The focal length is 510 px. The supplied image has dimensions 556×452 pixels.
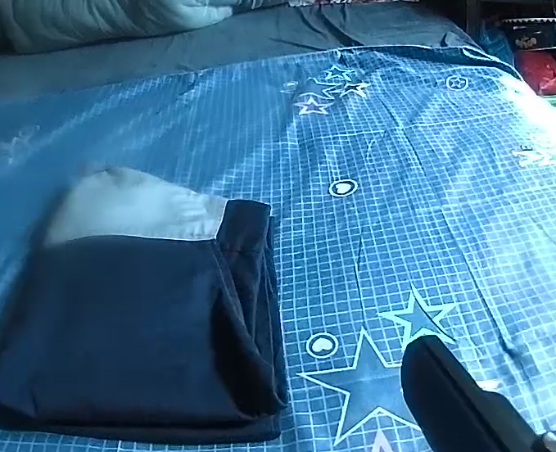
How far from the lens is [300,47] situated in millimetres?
1130

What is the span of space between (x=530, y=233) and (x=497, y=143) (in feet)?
0.673

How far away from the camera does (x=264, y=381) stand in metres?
0.402

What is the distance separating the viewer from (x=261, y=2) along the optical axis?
4.484 feet

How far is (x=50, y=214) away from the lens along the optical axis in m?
0.678

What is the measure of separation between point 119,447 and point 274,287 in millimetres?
223

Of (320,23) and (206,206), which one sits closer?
(206,206)

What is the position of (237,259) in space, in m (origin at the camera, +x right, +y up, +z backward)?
(-0.042, -0.035, -0.524)

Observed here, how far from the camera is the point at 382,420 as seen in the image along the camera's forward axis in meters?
0.396

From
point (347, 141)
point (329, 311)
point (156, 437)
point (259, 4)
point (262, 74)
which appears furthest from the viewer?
point (259, 4)

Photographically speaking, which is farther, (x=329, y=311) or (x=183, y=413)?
(x=329, y=311)

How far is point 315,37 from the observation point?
1.183m

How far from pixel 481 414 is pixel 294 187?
60.0 cm

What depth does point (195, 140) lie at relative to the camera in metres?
0.814

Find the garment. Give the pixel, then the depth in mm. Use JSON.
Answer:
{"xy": [139, 328], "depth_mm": 444}

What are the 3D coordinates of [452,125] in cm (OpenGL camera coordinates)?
(28.4, 15.5, -76.9)

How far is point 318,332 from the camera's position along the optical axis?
1.567 feet

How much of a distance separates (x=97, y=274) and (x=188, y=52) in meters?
0.846
